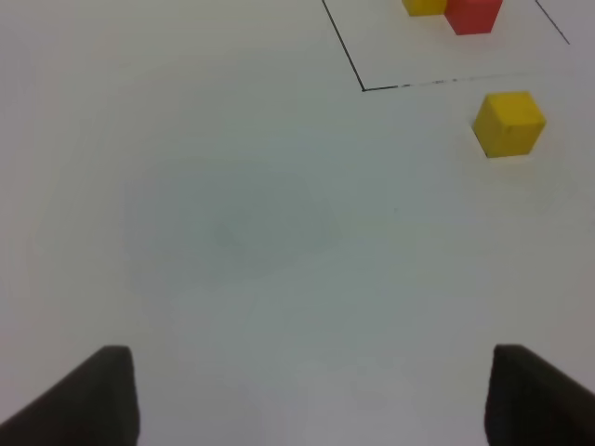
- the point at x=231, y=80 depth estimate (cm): 53
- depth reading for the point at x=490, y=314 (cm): 40
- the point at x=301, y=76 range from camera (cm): 54
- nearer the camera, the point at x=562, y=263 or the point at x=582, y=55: point at x=562, y=263
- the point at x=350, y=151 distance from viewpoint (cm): 48
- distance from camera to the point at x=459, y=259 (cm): 42
